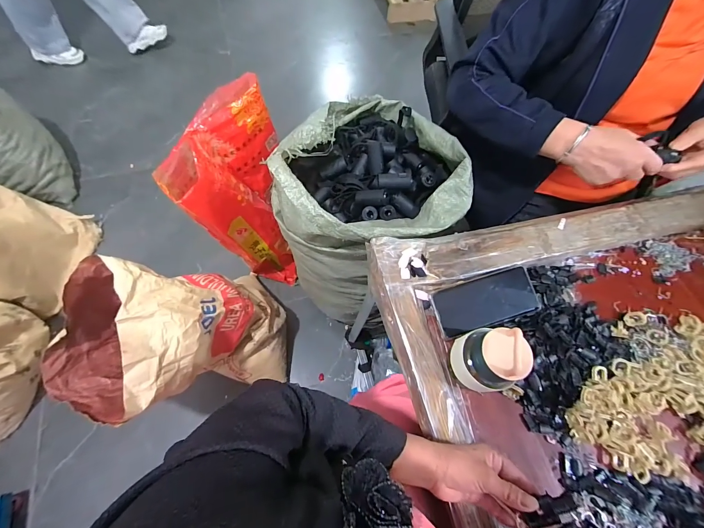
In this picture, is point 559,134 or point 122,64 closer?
point 559,134

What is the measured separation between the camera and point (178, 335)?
0.650m

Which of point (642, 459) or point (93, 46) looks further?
point (93, 46)

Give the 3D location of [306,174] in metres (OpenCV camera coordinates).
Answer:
(-0.099, -0.197, 0.677)

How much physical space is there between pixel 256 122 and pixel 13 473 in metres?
1.271

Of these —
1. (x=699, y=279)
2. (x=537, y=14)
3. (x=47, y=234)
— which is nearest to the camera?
(x=537, y=14)

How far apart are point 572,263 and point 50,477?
58.30 inches

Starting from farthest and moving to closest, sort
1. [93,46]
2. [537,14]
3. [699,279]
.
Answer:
[93,46]
[699,279]
[537,14]

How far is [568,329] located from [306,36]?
2257mm

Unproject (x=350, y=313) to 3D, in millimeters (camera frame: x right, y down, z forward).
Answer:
(-4, 149, 918)

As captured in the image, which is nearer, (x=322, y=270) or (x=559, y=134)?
(x=559, y=134)

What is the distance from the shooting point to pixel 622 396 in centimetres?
43.2

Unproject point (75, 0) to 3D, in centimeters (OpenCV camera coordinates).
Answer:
(-139.4, -133.1, 155.2)

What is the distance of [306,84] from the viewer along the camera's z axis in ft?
6.579

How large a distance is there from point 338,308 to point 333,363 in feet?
0.858

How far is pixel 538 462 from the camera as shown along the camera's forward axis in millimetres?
409

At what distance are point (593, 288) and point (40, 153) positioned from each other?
6.021 ft

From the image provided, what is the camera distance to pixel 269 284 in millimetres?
1205

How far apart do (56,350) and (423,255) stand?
827 millimetres

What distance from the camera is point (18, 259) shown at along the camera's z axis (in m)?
0.994

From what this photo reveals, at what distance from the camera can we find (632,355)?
45.9 cm

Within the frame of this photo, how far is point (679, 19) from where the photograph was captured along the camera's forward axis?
45.1 centimetres

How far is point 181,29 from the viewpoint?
5.873ft
